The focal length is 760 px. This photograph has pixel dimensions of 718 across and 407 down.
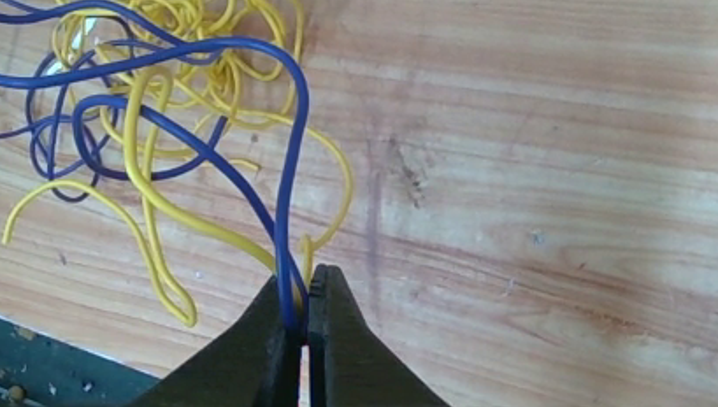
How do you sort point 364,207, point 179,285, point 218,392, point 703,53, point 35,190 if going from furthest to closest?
1. point 35,190
2. point 179,285
3. point 364,207
4. point 703,53
5. point 218,392

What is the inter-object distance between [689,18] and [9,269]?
253 millimetres

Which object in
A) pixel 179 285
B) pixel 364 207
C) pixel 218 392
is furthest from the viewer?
pixel 179 285

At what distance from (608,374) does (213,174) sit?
0.454 feet

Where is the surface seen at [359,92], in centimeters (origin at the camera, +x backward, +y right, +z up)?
(-23.4, 0.0, 3.5)

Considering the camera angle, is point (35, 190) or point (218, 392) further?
point (35, 190)

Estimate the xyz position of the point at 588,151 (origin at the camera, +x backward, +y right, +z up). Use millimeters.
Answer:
(-209, 63, 14)

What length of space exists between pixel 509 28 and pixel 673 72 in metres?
0.046

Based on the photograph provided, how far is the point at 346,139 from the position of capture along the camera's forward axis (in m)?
0.236

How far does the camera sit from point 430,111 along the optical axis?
0.226 metres

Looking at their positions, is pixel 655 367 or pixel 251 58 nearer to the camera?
pixel 655 367

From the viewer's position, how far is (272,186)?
0.246 metres

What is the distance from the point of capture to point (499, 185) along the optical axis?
218 millimetres

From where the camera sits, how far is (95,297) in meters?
0.275

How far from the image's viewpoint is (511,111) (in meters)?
0.217

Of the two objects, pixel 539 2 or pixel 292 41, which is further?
pixel 292 41

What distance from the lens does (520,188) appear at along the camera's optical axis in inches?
8.51

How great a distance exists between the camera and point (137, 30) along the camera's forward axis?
0.261m

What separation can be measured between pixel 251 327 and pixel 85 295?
0.192m

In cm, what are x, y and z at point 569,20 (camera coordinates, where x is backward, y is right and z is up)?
(-21.0, 5.8, 5.1)

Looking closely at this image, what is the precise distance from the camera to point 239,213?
251 mm

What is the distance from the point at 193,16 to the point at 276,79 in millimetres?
36

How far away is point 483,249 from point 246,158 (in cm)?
8.4
